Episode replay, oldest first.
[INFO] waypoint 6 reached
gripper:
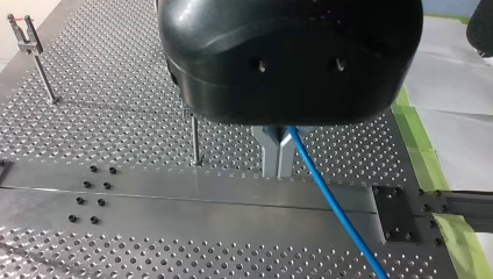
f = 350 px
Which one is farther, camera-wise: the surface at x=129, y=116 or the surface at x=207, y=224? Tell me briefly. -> The more distant is the surface at x=129, y=116.
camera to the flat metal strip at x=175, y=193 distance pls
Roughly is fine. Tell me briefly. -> Roughly 544 millimeters.
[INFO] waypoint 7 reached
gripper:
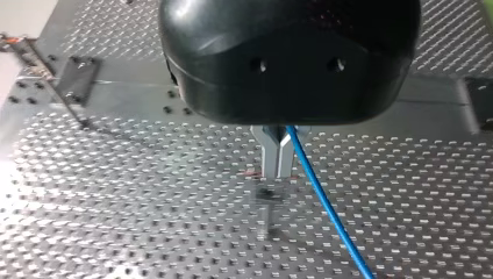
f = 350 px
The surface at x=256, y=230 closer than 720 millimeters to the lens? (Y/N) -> Y
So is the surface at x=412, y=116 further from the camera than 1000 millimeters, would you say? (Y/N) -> N
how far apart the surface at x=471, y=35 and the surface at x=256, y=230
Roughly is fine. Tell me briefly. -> Around 501 millimeters, point to point.
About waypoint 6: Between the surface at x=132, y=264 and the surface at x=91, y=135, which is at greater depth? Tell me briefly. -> I think the surface at x=91, y=135.
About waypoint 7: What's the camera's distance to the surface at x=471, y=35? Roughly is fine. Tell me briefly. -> The depth is 603 millimeters.
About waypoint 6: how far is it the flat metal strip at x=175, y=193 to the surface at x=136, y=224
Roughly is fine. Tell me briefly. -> Looks like 74 millimeters.
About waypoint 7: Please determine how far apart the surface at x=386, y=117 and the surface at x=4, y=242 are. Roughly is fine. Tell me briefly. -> Somewhere around 533 millimeters.
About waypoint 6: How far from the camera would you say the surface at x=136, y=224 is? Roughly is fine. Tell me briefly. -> About 503 millimeters.
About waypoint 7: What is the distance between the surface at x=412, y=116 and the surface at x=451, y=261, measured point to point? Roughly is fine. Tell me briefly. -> 207 millimeters
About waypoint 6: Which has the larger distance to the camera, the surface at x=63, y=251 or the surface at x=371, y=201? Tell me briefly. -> The surface at x=371, y=201, I'd say.
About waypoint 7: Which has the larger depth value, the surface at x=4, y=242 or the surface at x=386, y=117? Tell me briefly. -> The surface at x=386, y=117, I'd say.
